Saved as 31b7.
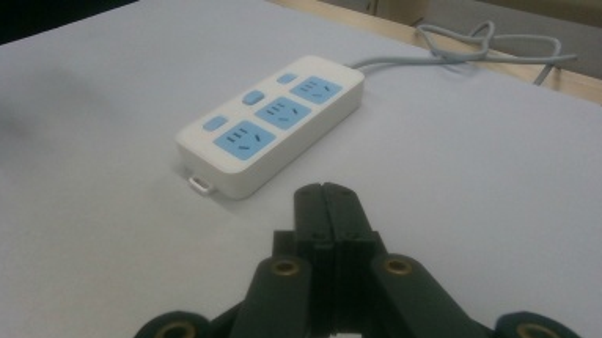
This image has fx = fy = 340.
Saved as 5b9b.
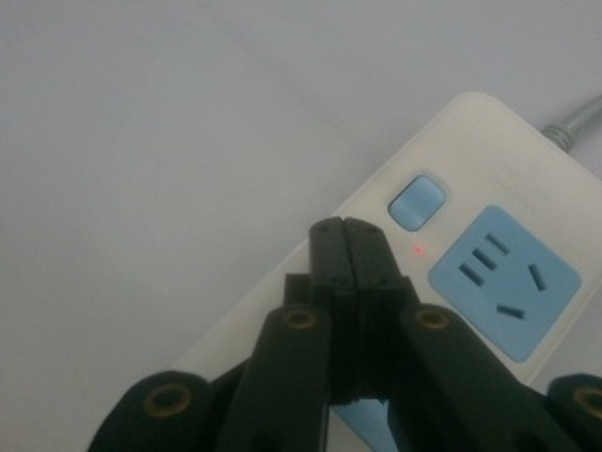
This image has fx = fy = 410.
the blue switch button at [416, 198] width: 0.011 m
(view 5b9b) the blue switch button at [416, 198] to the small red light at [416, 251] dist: 0.017 m
